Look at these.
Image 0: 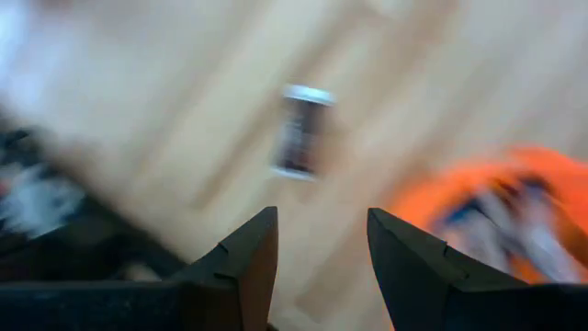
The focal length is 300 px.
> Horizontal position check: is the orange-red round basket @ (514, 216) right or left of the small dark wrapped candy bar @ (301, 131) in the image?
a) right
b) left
a) right
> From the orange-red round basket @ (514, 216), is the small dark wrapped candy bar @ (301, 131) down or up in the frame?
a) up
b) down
a) up
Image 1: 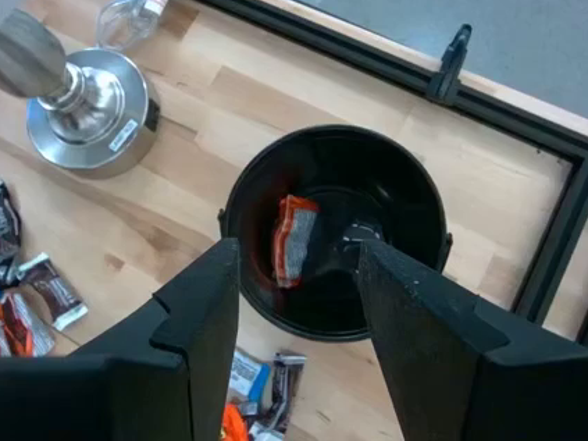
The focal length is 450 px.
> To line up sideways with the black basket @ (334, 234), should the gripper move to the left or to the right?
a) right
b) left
a) right
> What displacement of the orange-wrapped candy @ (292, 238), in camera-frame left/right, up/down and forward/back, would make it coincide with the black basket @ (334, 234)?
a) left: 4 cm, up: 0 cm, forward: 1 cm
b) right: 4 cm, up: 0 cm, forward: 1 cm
b) right: 4 cm, up: 0 cm, forward: 1 cm
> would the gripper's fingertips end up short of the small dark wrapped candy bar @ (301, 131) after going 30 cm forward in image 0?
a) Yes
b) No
b) No
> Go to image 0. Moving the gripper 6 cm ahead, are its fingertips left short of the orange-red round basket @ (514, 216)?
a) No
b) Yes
b) Yes
